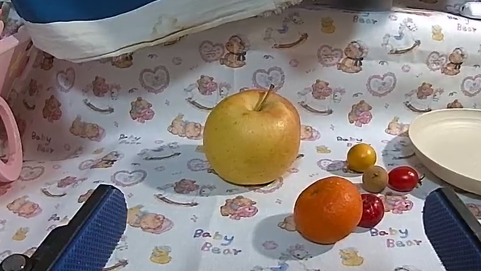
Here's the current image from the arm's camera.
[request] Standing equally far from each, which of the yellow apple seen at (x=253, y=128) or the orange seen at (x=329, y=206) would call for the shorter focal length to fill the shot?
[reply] the yellow apple
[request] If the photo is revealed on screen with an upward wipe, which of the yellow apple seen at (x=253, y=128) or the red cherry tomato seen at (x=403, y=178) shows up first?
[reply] the red cherry tomato
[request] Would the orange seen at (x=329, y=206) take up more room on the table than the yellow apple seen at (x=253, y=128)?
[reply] no
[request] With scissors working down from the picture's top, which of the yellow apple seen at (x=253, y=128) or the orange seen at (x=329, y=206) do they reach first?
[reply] the yellow apple
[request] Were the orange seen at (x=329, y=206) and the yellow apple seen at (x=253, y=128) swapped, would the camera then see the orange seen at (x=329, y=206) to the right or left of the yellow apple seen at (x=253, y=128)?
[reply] left
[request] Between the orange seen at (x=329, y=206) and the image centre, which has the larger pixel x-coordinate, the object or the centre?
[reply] the object
